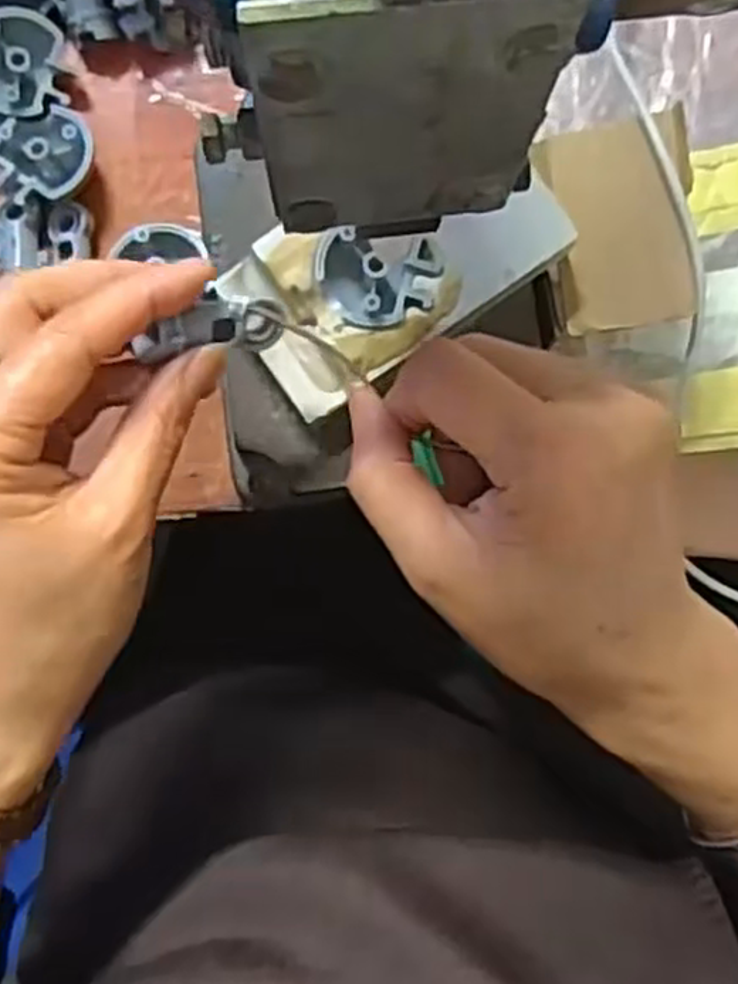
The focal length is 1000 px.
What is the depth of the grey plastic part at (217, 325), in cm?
28.3
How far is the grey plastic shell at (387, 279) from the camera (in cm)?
32.0
